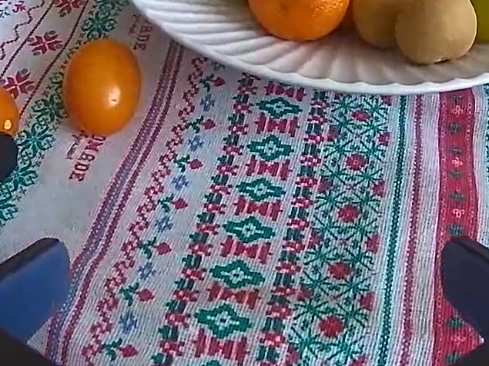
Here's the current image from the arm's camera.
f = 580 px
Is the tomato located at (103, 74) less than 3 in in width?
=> Yes
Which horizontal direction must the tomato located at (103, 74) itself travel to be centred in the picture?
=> Right
